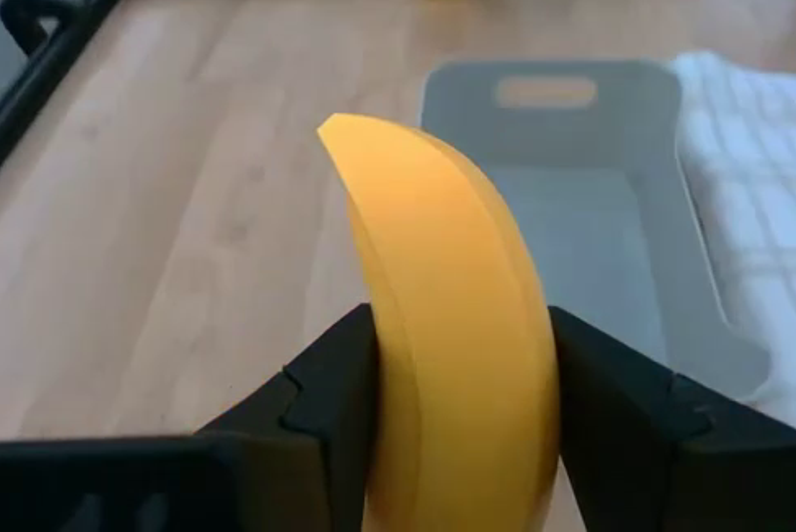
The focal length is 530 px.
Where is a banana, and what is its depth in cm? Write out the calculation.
Location: (448, 311)
Edge pixels: (376, 330), (546, 307)
Span in the image = sqrt((546 - 376)^2 + (330 - 307)^2) = 172 px
True span: about 2.9 cm
Depth = focal length * true span / span in the image = 530 * 2.9 / 172 = 8.9 cm
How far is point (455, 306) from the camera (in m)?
0.084
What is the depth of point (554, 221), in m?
0.328
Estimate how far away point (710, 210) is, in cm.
30.4
